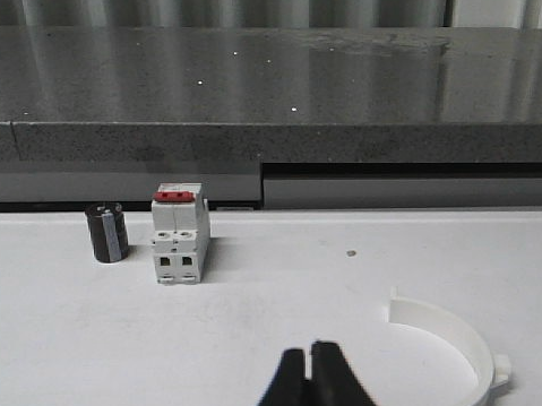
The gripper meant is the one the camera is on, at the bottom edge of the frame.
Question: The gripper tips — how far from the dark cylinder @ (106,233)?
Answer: Approx. 41 cm.

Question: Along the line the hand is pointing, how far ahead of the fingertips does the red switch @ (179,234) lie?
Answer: Approx. 32 cm.

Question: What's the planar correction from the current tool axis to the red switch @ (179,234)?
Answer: 11 cm to the left / 8 cm down.

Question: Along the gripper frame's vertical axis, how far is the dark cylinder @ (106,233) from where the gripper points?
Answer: 10 cm down.

